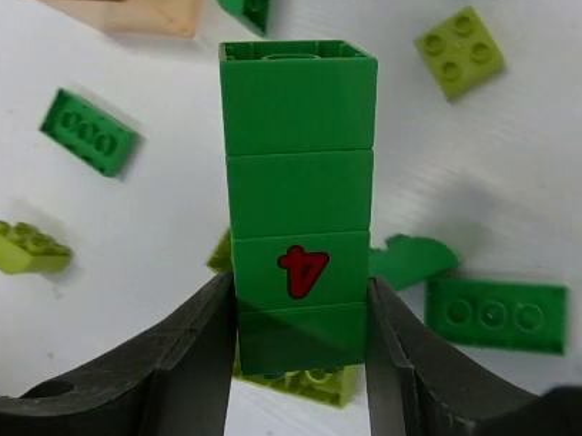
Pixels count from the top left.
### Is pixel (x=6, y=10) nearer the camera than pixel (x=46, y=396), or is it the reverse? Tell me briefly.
The nearer one is pixel (x=46, y=396).

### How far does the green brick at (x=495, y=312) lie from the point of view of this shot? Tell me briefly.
25.6 centimetres, roughly.

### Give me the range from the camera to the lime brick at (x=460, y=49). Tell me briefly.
Estimated at 26.2 centimetres.

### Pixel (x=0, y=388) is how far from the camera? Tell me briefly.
About 38.2 centimetres from the camera.

